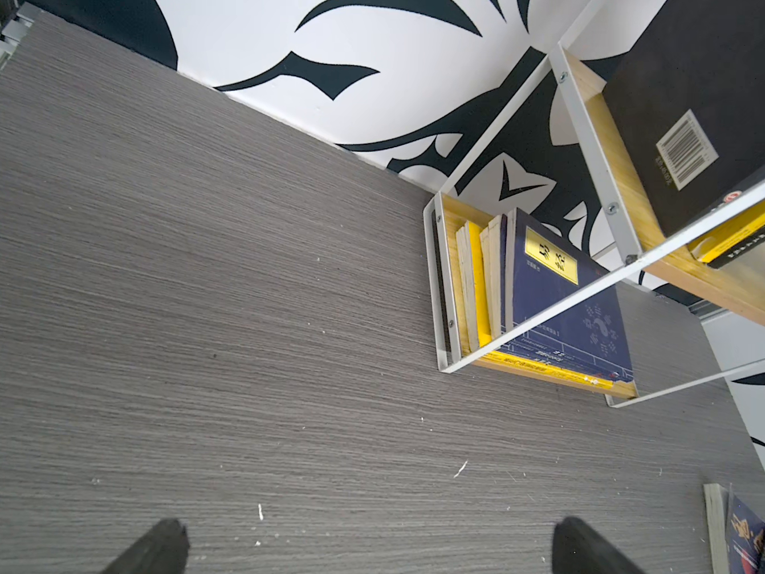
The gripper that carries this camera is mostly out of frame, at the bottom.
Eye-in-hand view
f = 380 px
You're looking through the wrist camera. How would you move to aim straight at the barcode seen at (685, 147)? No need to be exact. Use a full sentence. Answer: For a straight-on approach to the barcode seen at (685, 147), shift the end effector 21 centimetres right and 7 centimetres up.
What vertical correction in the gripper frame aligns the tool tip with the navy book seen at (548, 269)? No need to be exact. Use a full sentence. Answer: The up/down move of the end effector in its own frame that lines it up with the navy book seen at (548, 269) is 5 centimetres down.
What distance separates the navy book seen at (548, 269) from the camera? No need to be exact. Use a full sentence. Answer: The estimated depth of the navy book seen at (548, 269) from the camera is 41 centimetres.
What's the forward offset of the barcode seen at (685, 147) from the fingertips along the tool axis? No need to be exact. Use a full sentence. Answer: The gripper's remaining advance to be level with the barcode seen at (685, 147) is 21 centimetres.
